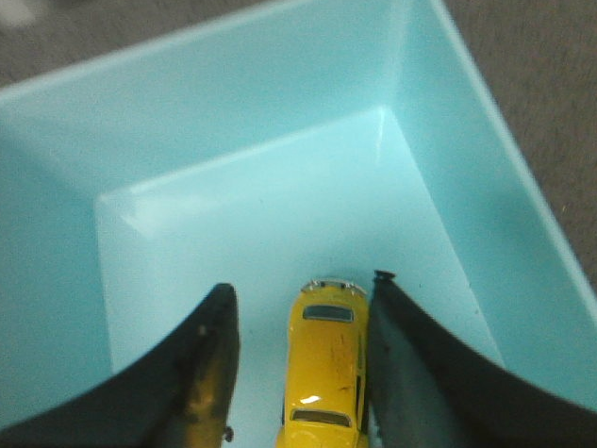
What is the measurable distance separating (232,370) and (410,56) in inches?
8.53

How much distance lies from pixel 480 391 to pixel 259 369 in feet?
0.707

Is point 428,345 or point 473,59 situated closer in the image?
point 428,345

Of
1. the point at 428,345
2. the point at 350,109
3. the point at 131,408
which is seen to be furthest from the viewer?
the point at 350,109

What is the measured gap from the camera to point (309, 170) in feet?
1.001

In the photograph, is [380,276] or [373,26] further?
[380,276]

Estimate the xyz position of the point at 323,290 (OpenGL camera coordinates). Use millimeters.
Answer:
(14, -36, -256)

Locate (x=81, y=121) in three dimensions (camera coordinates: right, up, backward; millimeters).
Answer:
(-117, 55, -250)

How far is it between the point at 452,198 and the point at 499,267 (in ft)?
0.172

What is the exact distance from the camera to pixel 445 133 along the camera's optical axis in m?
0.252

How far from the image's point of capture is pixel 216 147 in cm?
30.1

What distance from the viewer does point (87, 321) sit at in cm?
26.4

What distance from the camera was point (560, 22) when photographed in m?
0.329

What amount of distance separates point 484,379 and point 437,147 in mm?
218

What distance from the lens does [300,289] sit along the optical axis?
280 millimetres

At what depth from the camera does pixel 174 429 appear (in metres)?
0.061

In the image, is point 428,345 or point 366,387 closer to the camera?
point 428,345

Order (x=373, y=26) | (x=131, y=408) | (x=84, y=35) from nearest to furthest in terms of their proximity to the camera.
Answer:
(x=131, y=408) < (x=373, y=26) < (x=84, y=35)

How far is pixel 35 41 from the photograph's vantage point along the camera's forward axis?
0.372 metres

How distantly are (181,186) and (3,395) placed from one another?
0.156 meters

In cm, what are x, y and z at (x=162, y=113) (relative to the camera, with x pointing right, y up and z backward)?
(-7.6, 6.2, -25.9)

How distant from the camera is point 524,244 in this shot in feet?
0.659
